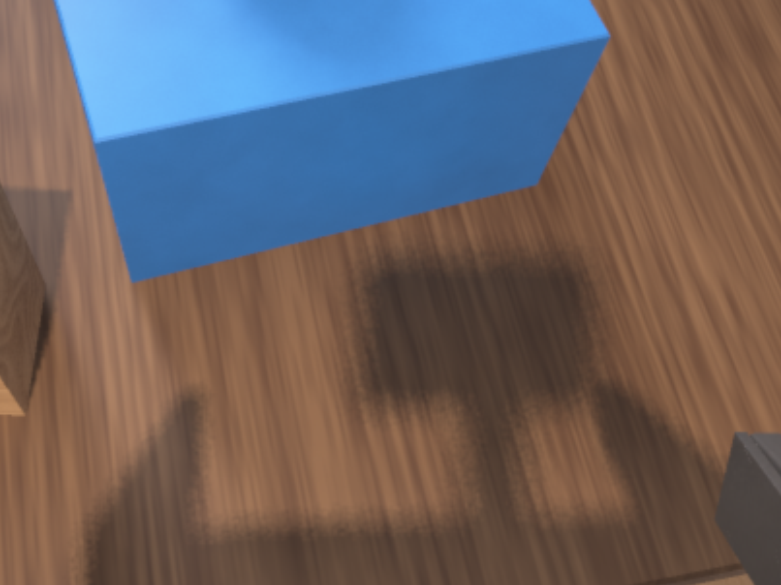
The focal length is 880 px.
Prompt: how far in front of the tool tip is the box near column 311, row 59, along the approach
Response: 175 millimeters

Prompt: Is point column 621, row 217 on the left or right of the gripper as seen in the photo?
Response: Right

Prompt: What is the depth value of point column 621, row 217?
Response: 353 millimeters

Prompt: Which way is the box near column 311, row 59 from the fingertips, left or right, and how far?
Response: Left by 7 millimeters

